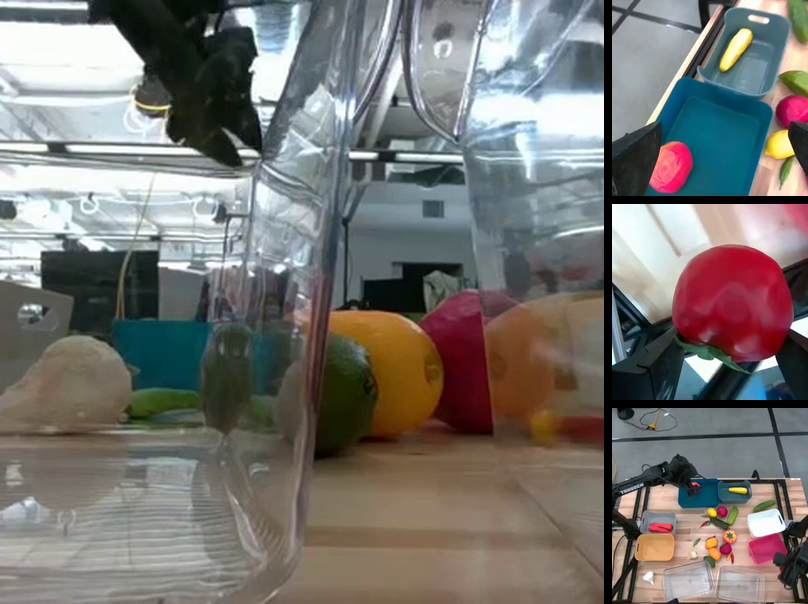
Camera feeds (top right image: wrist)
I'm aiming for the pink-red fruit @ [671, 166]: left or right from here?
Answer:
My answer: left.
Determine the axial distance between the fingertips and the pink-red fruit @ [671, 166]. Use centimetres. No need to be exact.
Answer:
About 12 centimetres along the axis.
